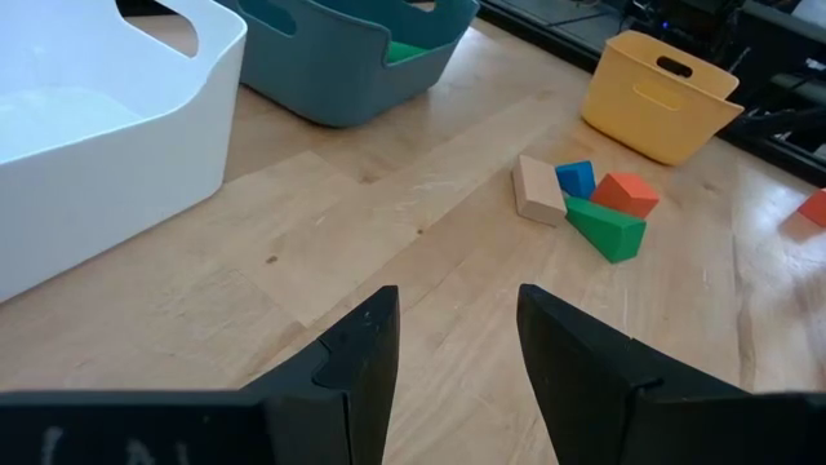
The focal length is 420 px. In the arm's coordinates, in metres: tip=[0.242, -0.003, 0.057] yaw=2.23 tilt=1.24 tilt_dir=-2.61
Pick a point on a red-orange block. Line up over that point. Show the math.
Red-orange block: at (624, 193)
Going straight down, the gripper lands at: (383, 422)
Error right in the image ≈ 0.154 m
Error up in the image ≈ 0.169 m
Image right, in the arm's axes = (cos(yaw), sin(yaw)) = (cos(2.23), sin(2.23)) = (-0.612, 0.790)
Image up, in the arm's axes = (-sin(yaw), cos(yaw)) = (-0.790, -0.612)
Move = error right · image right + error up · image up = 0.154 · (-0.612, 0.790) + 0.169 · (-0.790, -0.612) = (-0.228, 0.018) m
Target = tip + move = (0.242, -0.003) + (-0.228, 0.018) = (0.014, 0.015) m
Length of the move = √((-0.228)² + 0.018²) = 0.229 m
Lined up already (within 0.02 m)? 0.229 ≥ 0.02, so no
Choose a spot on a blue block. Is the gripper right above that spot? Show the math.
Blue block: at (574, 173)
Going straight down, the gripper lands at: (383, 422)
Error right in the image ≈ 0.133 m
Error up in the image ≈ 0.201 m
Image right, in the arm's axes = (cos(yaw), sin(yaw)) = (cos(2.23), sin(2.23)) = (-0.612, 0.790)
Image up, in the arm's axes = (-sin(yaw), cos(yaw)) = (-0.790, -0.612)
Move = error right · image right + error up · image up = 0.133 · (-0.612, 0.790) + 0.201 · (-0.790, -0.612) = (-0.240, -0.018) m
Target = tip + move = (0.242, -0.003) + (-0.240, -0.018) = (0.002, -0.021) m
Length of the move = √((-0.240)² + (-0.018)²) = 0.241 m
Lined up (within 0.02 m)? 0.241 ≥ 0.02, so no
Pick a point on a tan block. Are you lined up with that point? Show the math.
Tan block: at (540, 202)
Going straight down, the gripper lands at: (383, 422)
Error right in the image ≈ 0.091 m
Error up in the image ≈ 0.151 m
Image right, in the arm's axes = (cos(yaw), sin(yaw)) = (cos(2.23), sin(2.23)) = (-0.612, 0.790)
Image up, in the arm's axes = (-sin(yaw), cos(yaw)) = (-0.790, -0.612)
Move = error right · image right + error up · image up = 0.091 · (-0.612, 0.790) + 0.151 · (-0.790, -0.612) = (-0.175, -0.021) m
Target = tip + move = (0.242, -0.003) + (-0.175, -0.021) = (0.067, -0.024) m
Length of the move = √((-0.175)² + (-0.021)²) = 0.176 m
Lined up (within 0.02 m)? 0.176 ≥ 0.02, so no
